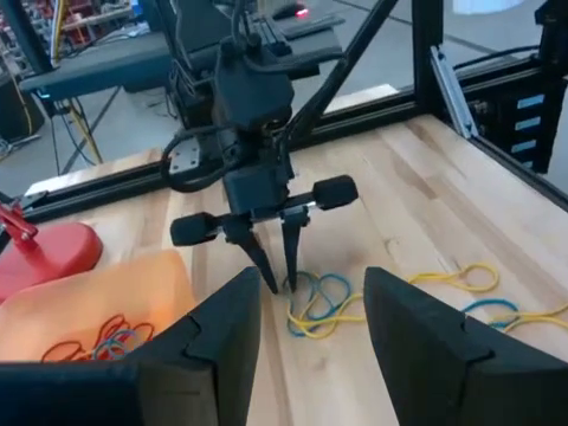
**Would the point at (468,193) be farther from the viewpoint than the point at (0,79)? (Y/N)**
N

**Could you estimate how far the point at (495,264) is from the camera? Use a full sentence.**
The point at (495,264) appears at a camera distance of 36.3cm.

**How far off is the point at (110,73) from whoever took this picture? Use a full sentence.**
The z-distance from the camera to the point at (110,73) is 90.5cm.

